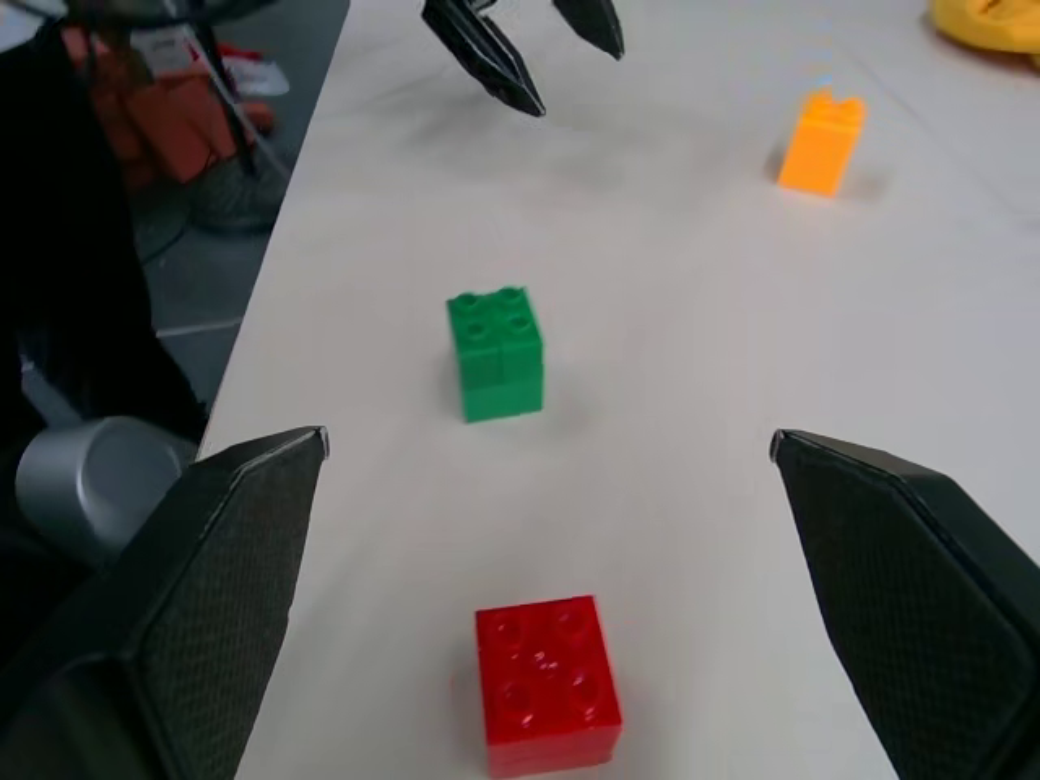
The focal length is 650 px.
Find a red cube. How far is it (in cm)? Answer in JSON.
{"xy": [548, 683], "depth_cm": 14.7}
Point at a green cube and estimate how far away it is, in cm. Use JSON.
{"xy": [498, 353], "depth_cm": 22.3}
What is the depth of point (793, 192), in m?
0.35
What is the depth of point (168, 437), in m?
0.40
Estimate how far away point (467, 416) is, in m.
0.24
